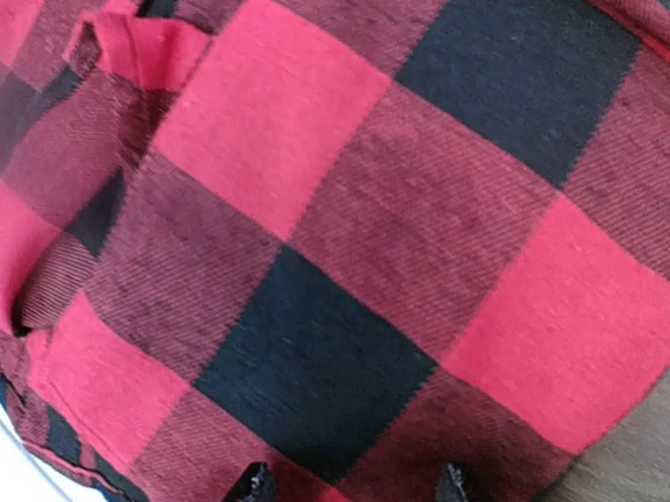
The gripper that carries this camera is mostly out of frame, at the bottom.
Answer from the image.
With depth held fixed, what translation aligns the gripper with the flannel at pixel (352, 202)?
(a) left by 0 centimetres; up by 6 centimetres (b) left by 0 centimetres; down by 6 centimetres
a
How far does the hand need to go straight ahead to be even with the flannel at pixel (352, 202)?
2 centimetres
